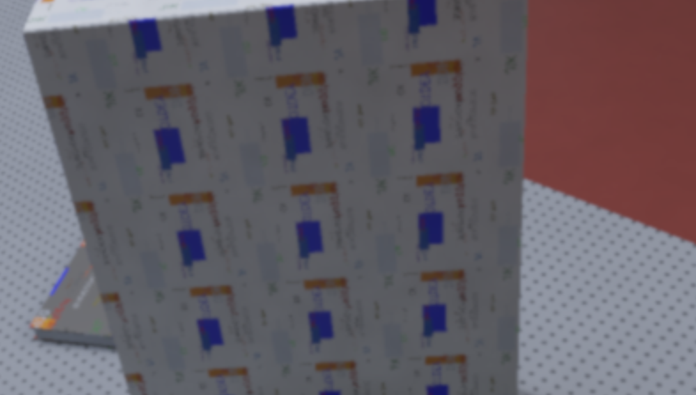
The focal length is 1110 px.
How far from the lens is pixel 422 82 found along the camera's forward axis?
1.522ft

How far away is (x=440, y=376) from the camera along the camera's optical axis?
56.5 cm

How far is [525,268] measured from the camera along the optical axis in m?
0.720

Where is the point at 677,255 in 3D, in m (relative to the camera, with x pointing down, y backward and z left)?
(0.038, -0.718, -0.208)

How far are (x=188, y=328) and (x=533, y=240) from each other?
28.5 centimetres

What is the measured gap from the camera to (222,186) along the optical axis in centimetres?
49.3

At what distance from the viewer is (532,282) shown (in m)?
0.708

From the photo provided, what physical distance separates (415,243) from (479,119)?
0.071 m

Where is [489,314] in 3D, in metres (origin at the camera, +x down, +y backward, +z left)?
(0.057, -0.540, -0.068)

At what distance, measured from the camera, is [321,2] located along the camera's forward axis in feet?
1.451

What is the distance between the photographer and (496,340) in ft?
1.806

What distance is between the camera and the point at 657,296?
688 millimetres

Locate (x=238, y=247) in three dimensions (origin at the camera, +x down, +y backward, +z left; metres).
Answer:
(0.023, -0.514, 0.051)

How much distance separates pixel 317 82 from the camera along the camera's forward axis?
18.23 inches
